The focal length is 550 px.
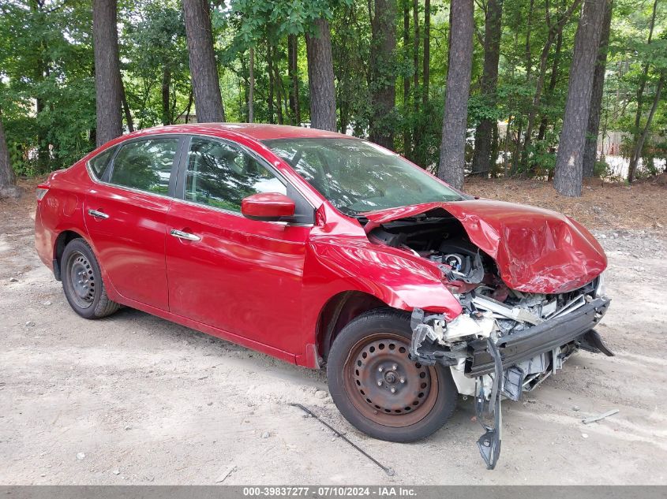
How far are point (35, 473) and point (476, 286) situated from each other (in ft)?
8.68

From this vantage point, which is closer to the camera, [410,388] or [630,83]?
[410,388]

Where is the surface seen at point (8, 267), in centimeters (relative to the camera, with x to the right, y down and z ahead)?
(-417, 23, 703)

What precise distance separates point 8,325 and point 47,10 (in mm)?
14313

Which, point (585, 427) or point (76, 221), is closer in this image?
point (585, 427)

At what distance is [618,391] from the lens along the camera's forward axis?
3.86m

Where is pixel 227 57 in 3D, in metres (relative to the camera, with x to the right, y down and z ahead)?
(-2.21, -4.01, 11.45)

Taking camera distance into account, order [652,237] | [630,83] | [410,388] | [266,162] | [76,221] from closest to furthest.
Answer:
1. [410,388]
2. [266,162]
3. [76,221]
4. [652,237]
5. [630,83]

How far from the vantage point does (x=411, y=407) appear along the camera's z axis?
312 cm

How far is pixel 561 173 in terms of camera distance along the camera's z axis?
11.5 m

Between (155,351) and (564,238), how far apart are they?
3.25m

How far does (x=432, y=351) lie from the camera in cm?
283

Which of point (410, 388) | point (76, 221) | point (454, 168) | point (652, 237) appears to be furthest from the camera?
point (454, 168)

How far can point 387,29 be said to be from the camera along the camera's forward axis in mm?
14711

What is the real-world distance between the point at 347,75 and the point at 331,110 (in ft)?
12.8

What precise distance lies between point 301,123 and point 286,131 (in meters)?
12.4

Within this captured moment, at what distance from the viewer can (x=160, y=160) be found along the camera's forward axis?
4391 mm

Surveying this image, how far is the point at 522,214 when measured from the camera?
3.56 m

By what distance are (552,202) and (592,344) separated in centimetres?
762

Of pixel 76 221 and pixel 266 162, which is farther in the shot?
pixel 76 221

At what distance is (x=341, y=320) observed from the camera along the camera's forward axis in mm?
3412

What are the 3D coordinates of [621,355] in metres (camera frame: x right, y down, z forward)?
(2.33, 0.86, 4.43)

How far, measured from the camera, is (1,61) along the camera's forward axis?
1537 centimetres
